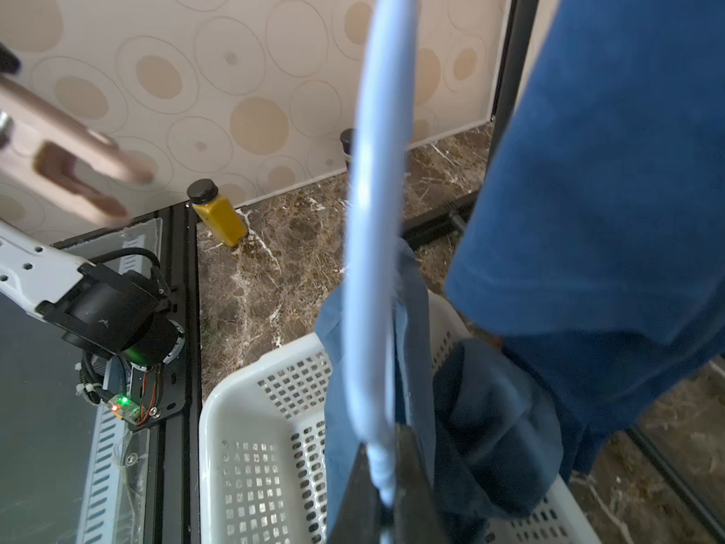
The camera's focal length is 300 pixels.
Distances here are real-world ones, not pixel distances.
Input: Could you work out the distance between the point at (388, 444) and the point at (603, 30)?
Output: Roughly 95 millimeters.
Input: Is the point at (388, 444) nearer the camera than the point at (691, 474) is?
Output: yes
Input: What's the as-the-crow-flies distance from the point at (595, 181) to the point at (325, 363)?
Output: It's about 307 millimeters.
Input: In the actual world, the point at (691, 474) is how far from the point at (30, 255)?
Output: About 694 millimeters, straight-line.
Input: i need the depth for the point at (30, 255)
Output: About 325 millimeters from the camera.
Input: distance from camera to the point at (603, 30)?
Output: The camera is 61 millimeters from the point at (603, 30).
Input: Does the point at (325, 363) or the point at (204, 292) sit farther from the camera?
Output: The point at (204, 292) is farther.
